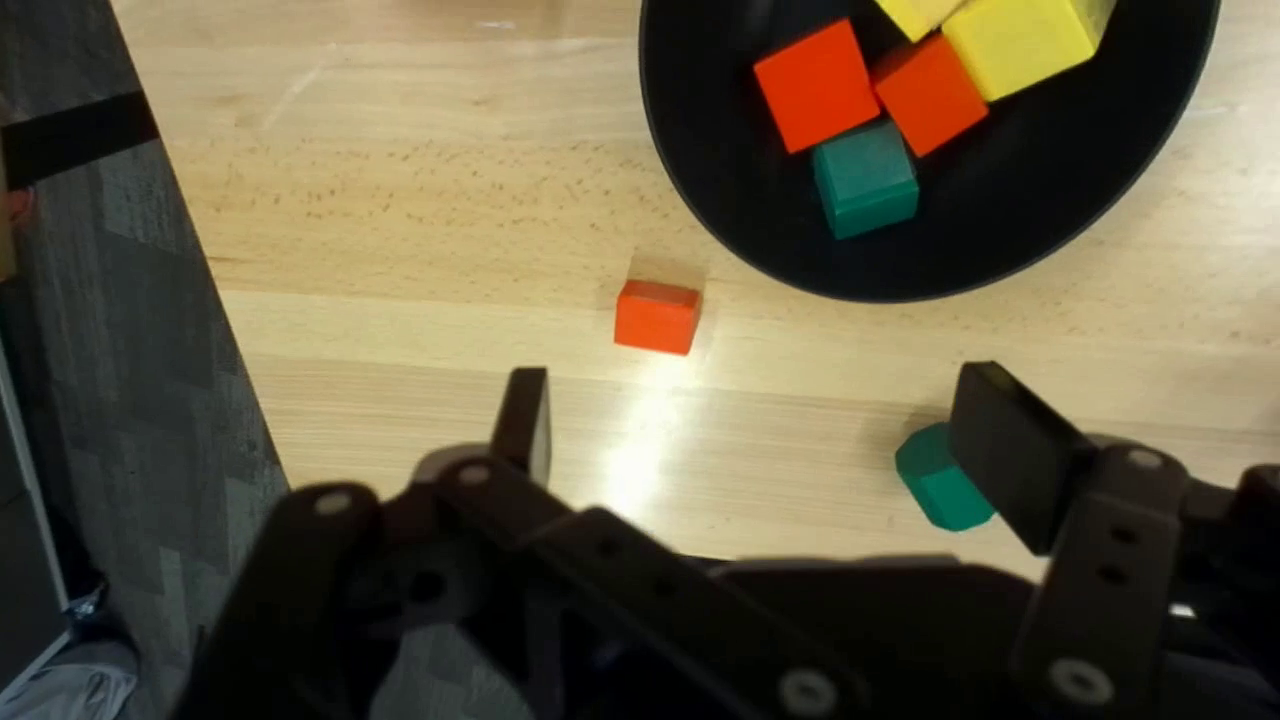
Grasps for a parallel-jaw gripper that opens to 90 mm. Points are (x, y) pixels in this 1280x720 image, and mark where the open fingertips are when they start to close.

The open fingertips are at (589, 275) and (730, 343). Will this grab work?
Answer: Yes

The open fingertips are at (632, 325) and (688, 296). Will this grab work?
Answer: No

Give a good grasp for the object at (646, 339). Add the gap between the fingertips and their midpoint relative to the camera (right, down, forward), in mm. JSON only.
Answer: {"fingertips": [[655, 355], [664, 266]], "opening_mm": 50, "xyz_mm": [8, -26, 365]}

